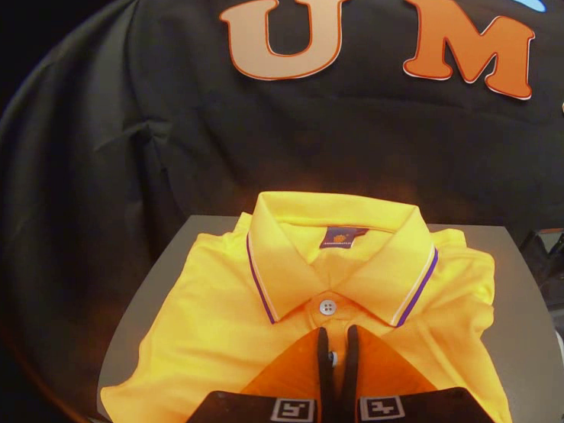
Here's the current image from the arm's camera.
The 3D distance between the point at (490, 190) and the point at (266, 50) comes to 73 centimeters.
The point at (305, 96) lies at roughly 50 centimeters from the camera.
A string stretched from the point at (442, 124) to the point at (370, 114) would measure 18 centimeters.
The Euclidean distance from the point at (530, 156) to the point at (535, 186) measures 14 centimeters.
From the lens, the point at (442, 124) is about 46 centimeters away.
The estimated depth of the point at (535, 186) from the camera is 45 centimeters.
